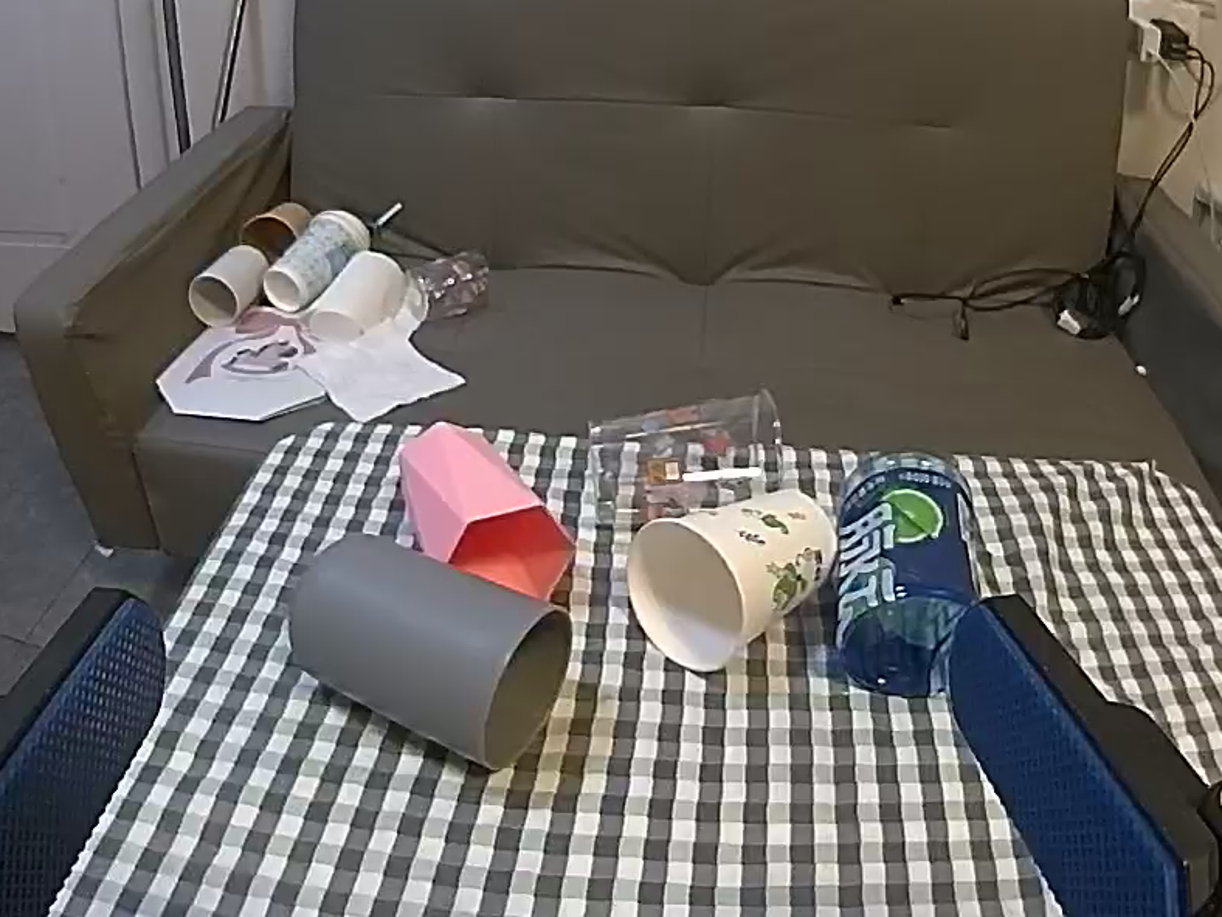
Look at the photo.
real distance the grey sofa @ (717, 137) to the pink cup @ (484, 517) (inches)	36.0
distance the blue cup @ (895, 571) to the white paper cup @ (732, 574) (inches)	2.9
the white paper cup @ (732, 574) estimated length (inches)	3.8
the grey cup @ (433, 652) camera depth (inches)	13.6
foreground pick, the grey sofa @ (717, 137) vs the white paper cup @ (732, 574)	white paper cup
